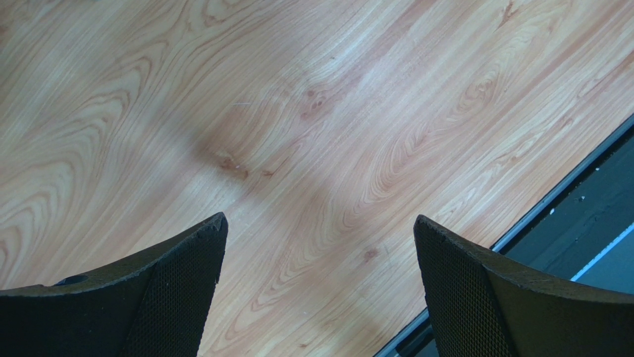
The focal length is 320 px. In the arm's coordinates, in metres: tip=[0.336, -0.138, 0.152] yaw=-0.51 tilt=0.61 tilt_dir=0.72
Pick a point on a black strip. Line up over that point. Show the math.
Black strip: at (588, 215)
Spot straight below the gripper: (285, 154)
Gap right in the picture ≈ 0.379 m
Gap up in the picture ≈ -0.096 m
Picture right, in the arm's axes = (cos(yaw), sin(yaw)) = (cos(-0.51), sin(-0.51)) = (0.873, -0.488)
Picture up, in the arm's axes = (-sin(yaw), cos(yaw)) = (0.488, 0.873)
Move = gap right × picture right + gap up × picture up = 0.379 × (0.873, -0.488) + (-0.096) × (0.488, 0.873) = (0.284, -0.269) m
Target = tip + move = (0.336, -0.138) + (0.284, -0.269) = (0.620, -0.407) m
Length of the move = √(0.284² + (-0.269)²) = 0.391 m
Lined up before the move (within 0.02 m)? 0.391 ≥ 0.02, so no
